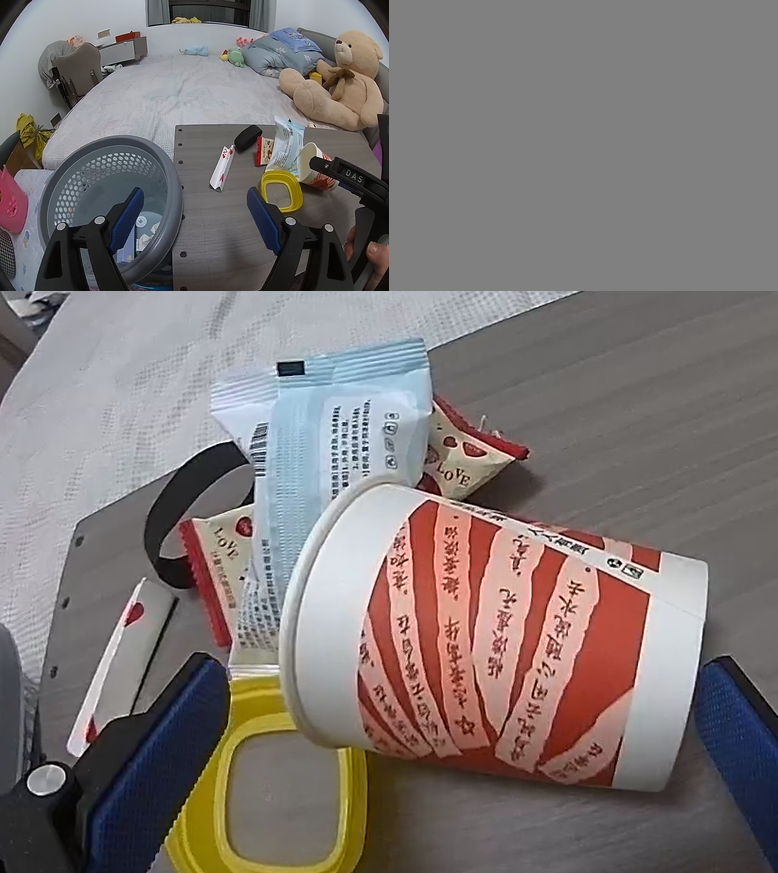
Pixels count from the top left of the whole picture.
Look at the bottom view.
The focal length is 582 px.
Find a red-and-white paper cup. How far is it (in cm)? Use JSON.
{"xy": [501, 650], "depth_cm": 10.4}
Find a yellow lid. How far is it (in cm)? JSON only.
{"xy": [273, 820], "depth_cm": 15.4}
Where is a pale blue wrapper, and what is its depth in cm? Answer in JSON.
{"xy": [330, 459], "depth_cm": 15.2}
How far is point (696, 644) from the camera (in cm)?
10.0
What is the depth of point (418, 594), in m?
0.110
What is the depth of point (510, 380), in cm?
22.9
